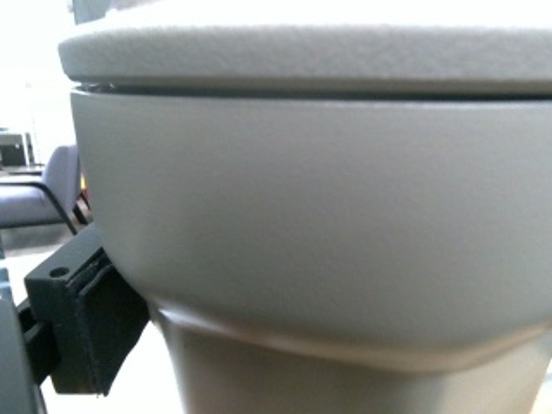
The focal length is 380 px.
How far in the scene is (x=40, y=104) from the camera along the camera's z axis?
396.0 cm

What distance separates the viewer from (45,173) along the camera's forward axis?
3.046m

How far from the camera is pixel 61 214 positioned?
9.980 ft

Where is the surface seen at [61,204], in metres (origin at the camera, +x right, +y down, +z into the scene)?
(-1.711, -0.021, 3.050)

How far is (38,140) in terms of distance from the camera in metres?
4.004

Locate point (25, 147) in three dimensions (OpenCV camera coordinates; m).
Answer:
(-2.606, -0.620, 3.981)

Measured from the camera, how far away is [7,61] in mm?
3861

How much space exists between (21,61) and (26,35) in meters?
0.260

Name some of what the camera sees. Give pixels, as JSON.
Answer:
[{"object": "jar", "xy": [357, 225]}]

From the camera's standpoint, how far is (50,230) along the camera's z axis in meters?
3.279

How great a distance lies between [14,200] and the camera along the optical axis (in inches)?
109.73

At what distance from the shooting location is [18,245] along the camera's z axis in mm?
2925

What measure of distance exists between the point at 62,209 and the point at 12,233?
0.501 meters
